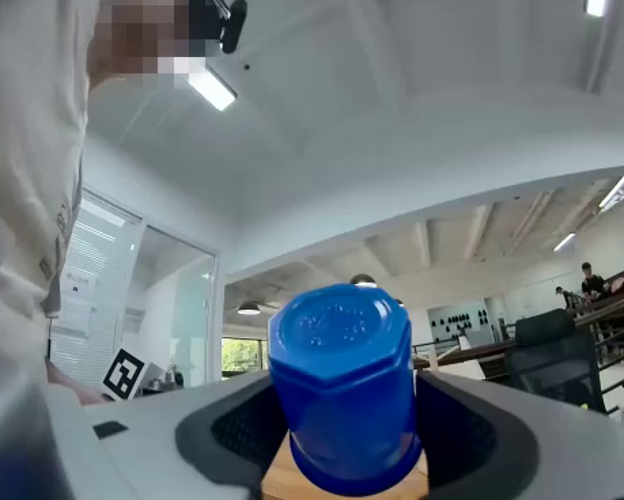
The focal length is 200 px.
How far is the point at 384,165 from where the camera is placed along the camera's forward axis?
6.663ft

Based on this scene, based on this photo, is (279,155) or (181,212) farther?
(279,155)

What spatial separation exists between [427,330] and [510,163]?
636.7cm

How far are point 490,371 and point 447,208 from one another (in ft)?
15.565

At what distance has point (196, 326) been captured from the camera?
219.4cm

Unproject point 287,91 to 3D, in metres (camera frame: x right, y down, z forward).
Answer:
(-0.365, -1.887, 2.218)

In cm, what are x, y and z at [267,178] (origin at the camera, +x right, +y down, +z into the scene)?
(-68.6, -106.4, 308.9)

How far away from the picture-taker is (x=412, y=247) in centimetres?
564.3

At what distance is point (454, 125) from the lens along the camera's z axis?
174.2 cm

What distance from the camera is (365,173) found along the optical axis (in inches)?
83.65

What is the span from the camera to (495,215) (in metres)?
3.642

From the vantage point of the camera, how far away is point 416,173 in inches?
69.60

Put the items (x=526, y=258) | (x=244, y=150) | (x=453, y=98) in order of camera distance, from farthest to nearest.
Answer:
1. (x=526, y=258)
2. (x=244, y=150)
3. (x=453, y=98)

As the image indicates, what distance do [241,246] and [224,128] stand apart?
61.01 inches

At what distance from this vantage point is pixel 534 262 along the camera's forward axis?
13.356 ft

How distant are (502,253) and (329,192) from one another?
6.636 m

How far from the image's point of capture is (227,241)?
9.210 ft

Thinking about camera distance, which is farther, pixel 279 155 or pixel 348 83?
pixel 279 155

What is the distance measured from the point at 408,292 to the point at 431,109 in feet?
20.145

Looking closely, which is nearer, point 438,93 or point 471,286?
point 438,93

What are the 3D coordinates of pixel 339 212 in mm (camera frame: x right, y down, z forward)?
(269, -383, 2075)

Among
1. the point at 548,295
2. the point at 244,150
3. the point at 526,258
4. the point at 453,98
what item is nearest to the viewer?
the point at 453,98

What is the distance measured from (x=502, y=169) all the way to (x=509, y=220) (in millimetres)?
4047
